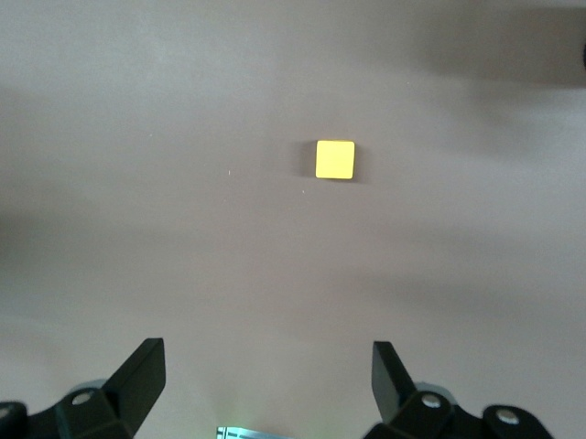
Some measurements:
in-plane offset from the gripper's centerline to the small bright yellow cube:
0.067 m right, then 0.105 m up.
the small bright yellow cube distance from lens:
0.478 m.
